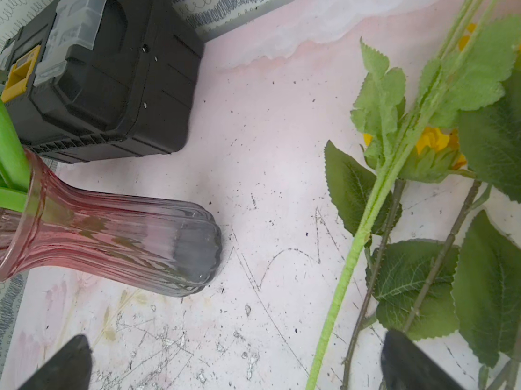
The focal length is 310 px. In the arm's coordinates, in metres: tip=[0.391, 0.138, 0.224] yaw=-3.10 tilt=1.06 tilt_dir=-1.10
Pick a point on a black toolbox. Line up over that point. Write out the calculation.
Black toolbox: pixel (97, 102)
Going straight down, the gripper lands at: (392, 342)
Gap right in the picture ≈ -0.238 m
Gap up in the picture ≈ 0.227 m
Picture right, in the arm's axes = (cos(yaw), sin(yaw)) = (cos(-3.10), sin(-3.10)) = (-0.999, -0.042)
Picture up, in the arm's axes = (-sin(yaw), cos(yaw)) = (0.042, -0.999)
Move = gap right * picture right + gap up * picture up = -0.238 * (-0.999, -0.042) + 0.227 * (0.042, -0.999) = (0.247, -0.217) m
New position = tip + move = (0.391, 0.138) + (0.247, -0.217) = (0.638, -0.079) m
Length of the move = sqrt(0.247^2 + (-0.217)^2) = 0.329 m
Lined up already (within 0.02 m)? 0.329 >= 0.02, so no
